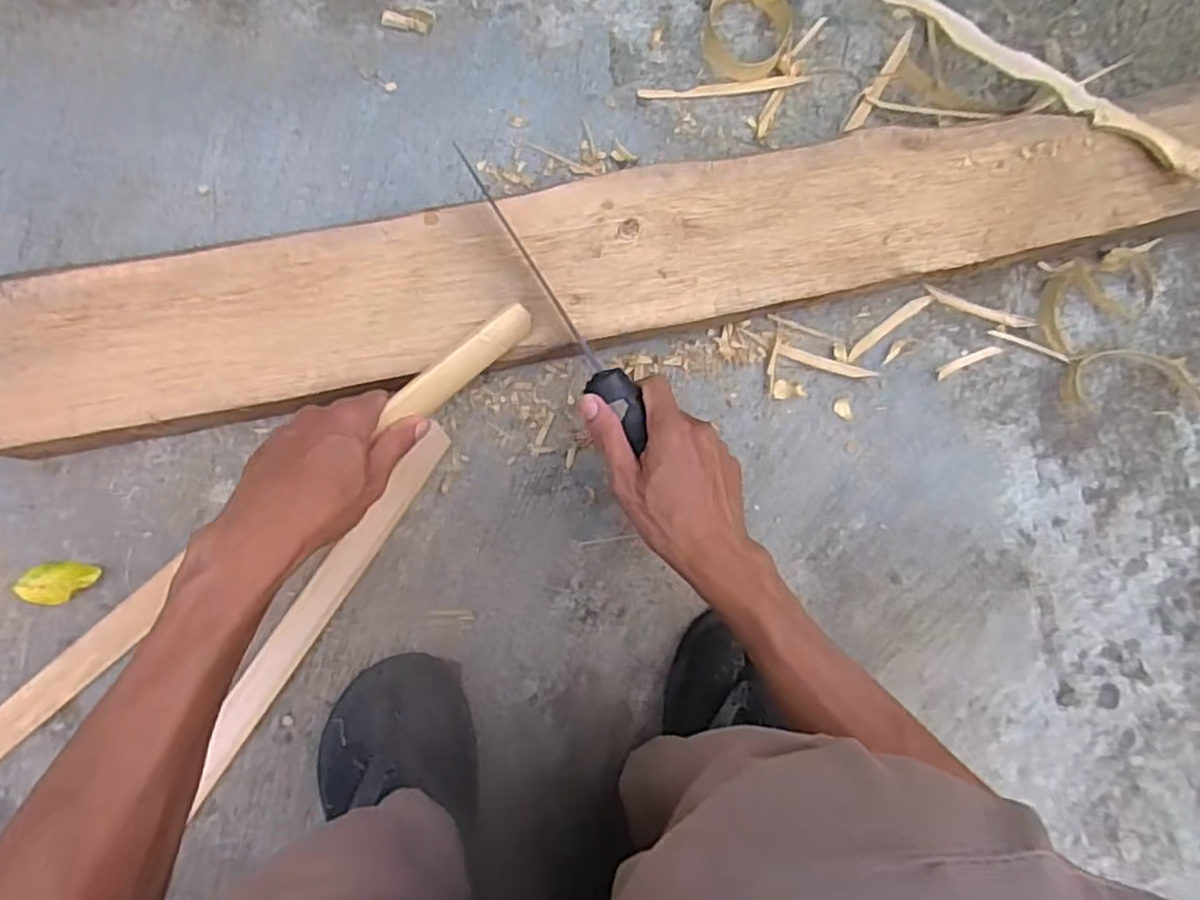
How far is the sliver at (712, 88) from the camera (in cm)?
57.7
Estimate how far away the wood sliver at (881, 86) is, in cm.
58.6
